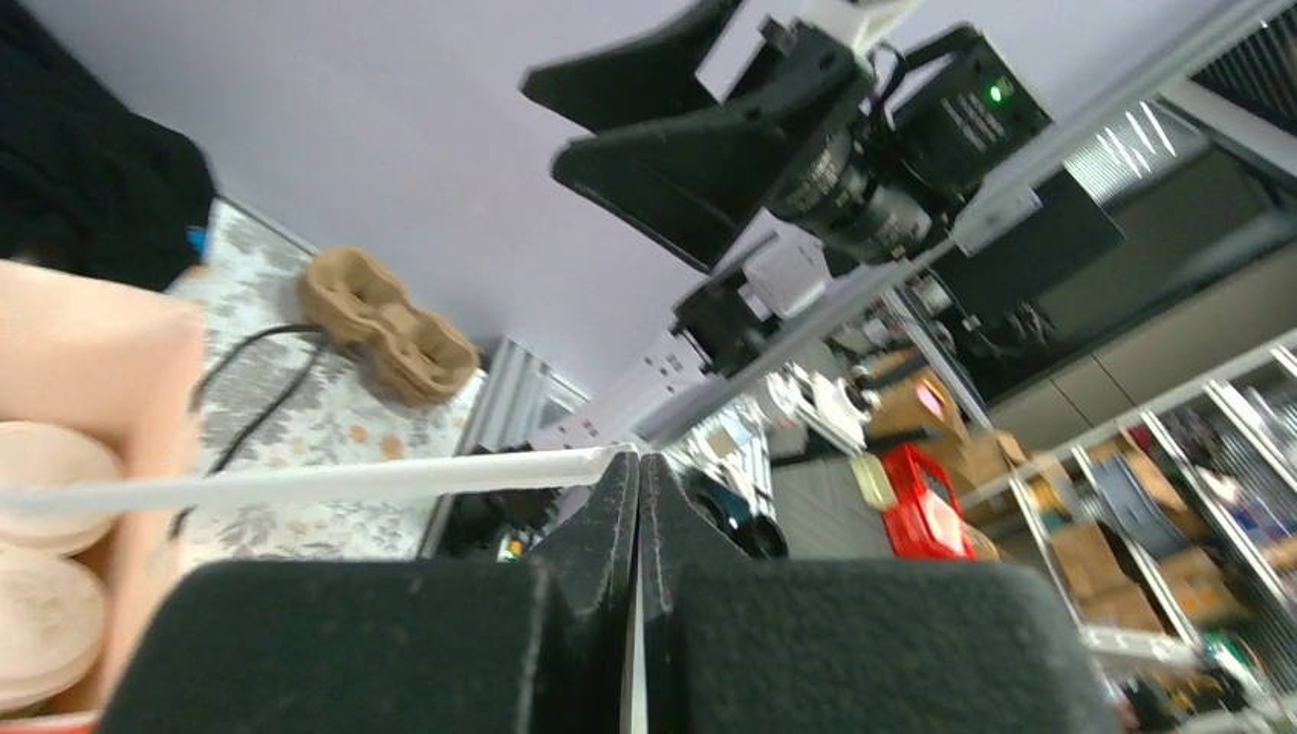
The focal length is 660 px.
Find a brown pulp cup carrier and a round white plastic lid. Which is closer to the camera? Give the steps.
Brown pulp cup carrier: at (354, 297), depth ≈ 77.5 cm
Round white plastic lid: at (51, 592), depth ≈ 36.5 cm
Comparison: 36.5 < 77.5
Closer: round white plastic lid
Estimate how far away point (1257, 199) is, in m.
2.923
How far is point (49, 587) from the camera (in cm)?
36.6
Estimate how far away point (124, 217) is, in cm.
60.9
